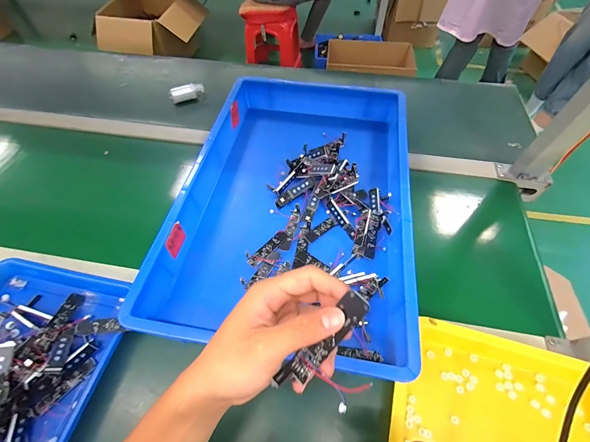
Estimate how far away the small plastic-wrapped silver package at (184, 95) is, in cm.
71.9
